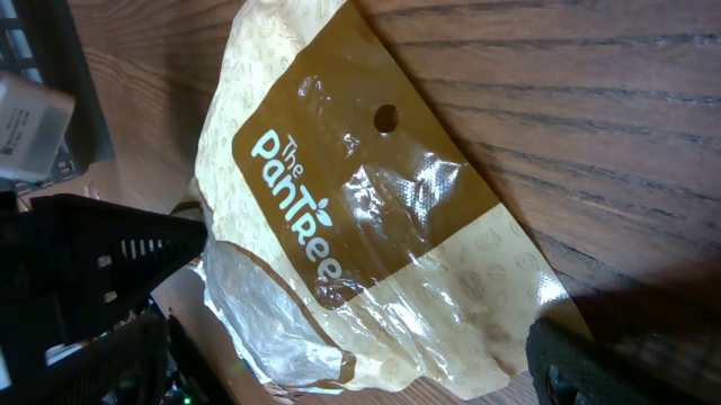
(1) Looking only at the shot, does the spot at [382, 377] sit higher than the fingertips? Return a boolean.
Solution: False
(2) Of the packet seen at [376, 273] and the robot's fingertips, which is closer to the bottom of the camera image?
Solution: The robot's fingertips
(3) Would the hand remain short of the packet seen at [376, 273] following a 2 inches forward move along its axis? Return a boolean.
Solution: False
